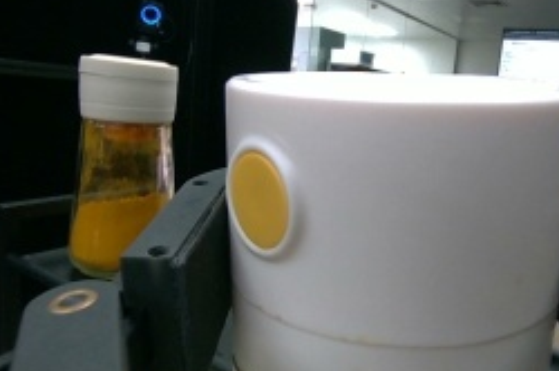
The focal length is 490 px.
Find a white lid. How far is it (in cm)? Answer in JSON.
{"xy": [126, 83], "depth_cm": 24.7}
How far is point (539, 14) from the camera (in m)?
5.272
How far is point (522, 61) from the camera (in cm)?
422.7
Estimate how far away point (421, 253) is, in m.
0.066
